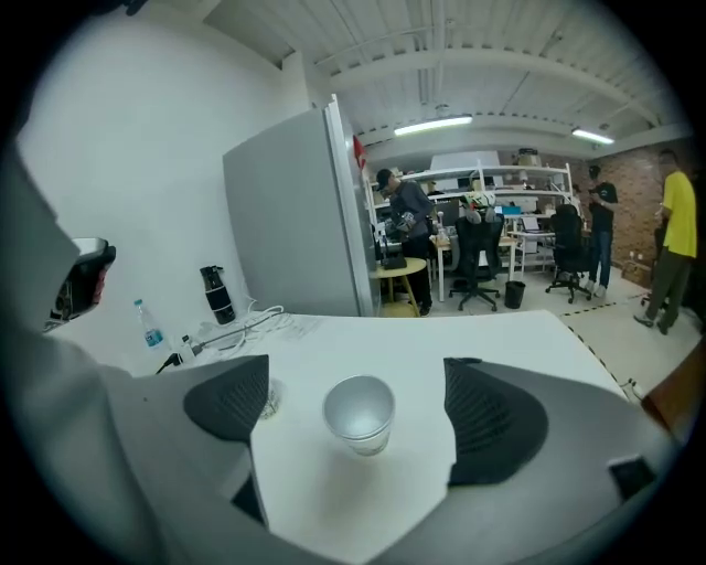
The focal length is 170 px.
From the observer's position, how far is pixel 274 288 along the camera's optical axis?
0.689 meters

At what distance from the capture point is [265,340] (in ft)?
1.507

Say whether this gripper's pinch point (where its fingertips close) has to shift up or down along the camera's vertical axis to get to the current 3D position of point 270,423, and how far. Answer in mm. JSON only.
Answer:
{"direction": "down", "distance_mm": 182}

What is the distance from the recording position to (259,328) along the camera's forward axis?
0.520m

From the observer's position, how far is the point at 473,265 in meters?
1.576

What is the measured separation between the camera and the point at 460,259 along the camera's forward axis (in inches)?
66.31

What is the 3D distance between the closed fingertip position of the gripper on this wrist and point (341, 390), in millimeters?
103

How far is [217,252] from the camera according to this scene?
64.3 cm

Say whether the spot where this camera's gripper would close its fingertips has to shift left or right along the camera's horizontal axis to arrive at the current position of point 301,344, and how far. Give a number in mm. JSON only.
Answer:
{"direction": "left", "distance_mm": 129}

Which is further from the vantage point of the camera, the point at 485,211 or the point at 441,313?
the point at 441,313

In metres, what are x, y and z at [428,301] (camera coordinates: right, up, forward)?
(0.873, -0.264, 1.801)

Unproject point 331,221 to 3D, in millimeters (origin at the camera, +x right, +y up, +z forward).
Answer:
(-71, 195, 545)

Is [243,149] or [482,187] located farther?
[482,187]

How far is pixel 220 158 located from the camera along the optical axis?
613 millimetres

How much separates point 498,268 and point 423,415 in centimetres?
197.7

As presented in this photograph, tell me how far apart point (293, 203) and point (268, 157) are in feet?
0.743

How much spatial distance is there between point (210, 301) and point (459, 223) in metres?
2.057

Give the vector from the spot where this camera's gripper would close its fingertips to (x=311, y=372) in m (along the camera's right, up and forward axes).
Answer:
(-0.078, -0.143, 0.211)

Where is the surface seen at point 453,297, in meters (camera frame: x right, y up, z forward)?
(1.371, -0.251, 2.041)

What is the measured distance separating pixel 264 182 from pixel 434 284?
262.4 centimetres

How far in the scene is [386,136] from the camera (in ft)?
8.428

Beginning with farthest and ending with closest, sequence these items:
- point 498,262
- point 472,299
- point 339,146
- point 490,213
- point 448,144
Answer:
point 448,144, point 472,299, point 498,262, point 490,213, point 339,146

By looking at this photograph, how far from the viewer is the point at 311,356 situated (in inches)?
14.44

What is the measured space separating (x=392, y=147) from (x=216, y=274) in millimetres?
3784

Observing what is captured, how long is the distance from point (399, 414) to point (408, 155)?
400.1 centimetres

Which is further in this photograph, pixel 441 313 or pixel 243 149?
pixel 441 313

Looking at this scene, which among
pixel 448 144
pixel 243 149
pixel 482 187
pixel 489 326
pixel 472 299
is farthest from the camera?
pixel 448 144
